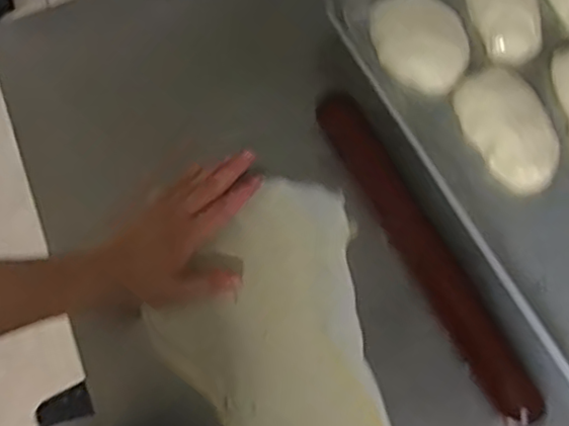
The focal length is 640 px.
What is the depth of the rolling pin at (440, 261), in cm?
55.7
